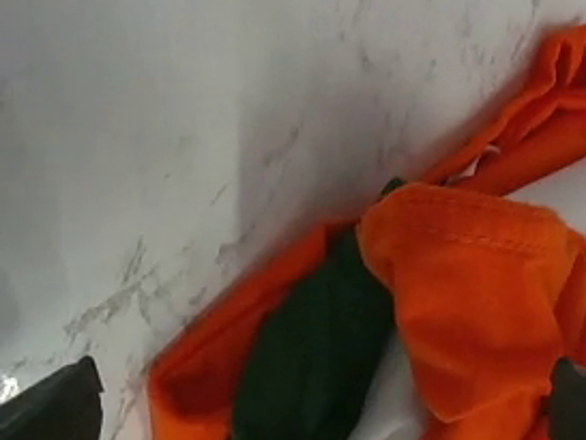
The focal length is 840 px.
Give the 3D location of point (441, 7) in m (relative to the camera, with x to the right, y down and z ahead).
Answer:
(0.042, -0.059, 0.237)

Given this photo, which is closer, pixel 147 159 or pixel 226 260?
pixel 147 159

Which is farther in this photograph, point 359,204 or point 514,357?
point 359,204

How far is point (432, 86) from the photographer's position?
0.818ft

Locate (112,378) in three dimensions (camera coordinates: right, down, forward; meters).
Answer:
(-0.040, 0.035, 0.186)

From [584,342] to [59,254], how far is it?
0.434ft

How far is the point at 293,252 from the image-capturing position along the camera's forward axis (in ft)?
0.695

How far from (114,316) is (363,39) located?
0.093m

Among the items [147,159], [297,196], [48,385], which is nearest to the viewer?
[48,385]

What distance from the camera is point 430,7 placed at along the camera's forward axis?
23.3 centimetres

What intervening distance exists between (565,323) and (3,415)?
0.143 m

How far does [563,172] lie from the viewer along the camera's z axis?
28.3cm

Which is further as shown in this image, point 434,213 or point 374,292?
point 374,292

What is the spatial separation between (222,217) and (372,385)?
56 mm

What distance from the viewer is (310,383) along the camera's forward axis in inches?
7.95

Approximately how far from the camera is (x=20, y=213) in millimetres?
152

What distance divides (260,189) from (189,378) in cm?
4.8

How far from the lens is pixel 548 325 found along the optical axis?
191 mm

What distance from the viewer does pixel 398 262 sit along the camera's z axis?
18.3 centimetres

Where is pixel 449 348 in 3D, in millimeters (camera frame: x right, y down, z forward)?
(34, 28, 182)

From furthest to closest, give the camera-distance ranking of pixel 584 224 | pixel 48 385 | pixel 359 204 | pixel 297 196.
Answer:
1. pixel 584 224
2. pixel 359 204
3. pixel 297 196
4. pixel 48 385

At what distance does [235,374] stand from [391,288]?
4.3 centimetres

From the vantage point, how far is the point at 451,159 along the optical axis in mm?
264
